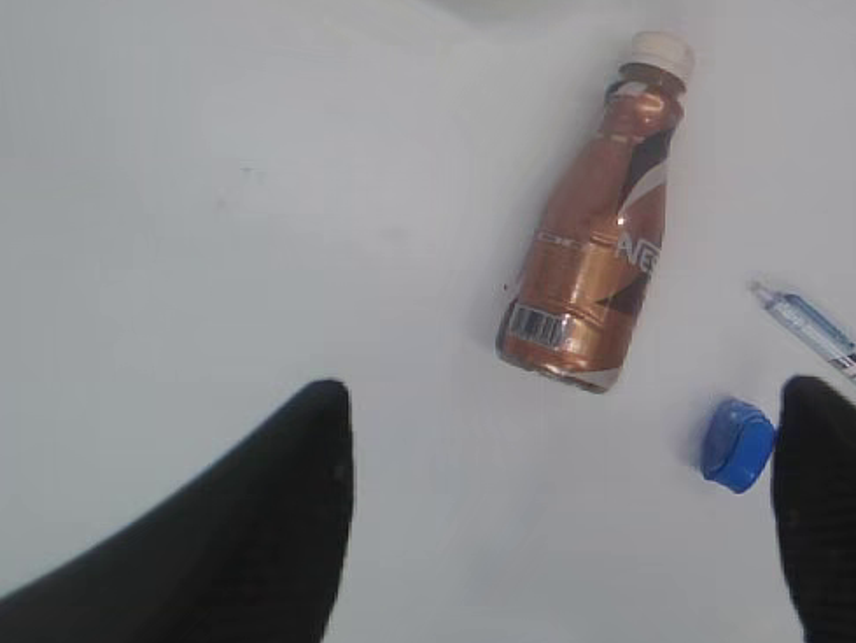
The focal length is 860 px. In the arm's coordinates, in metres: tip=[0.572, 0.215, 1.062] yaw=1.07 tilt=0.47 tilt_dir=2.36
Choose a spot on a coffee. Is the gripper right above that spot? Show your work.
Coffee: at (594, 251)
Spot straight below the gripper: (468, 328)
Offset right in the image ≈ 0.050 m
Offset up in the image ≈ 0.035 m
Image right, in the arm's axes = (cos(yaw), sin(yaw)) = (cos(1.07), sin(1.07)) = (0.480, 0.877)
Image up, in the arm's axes = (-sin(yaw), cos(yaw)) = (-0.877, 0.480)
Move = offset right × image right + offset up × image up = 0.050 × (0.480, 0.877) + 0.035 × (-0.877, 0.480) = (-0.007, 0.061) m
New position = tip + move = (0.572, 0.215) + (-0.007, 0.061) = (0.565, 0.276) m
Length of the move = √((-0.007)² + 0.061²) = 0.061 m
Lined up (within 0.02 m)? 0.061 ≥ 0.02, so no
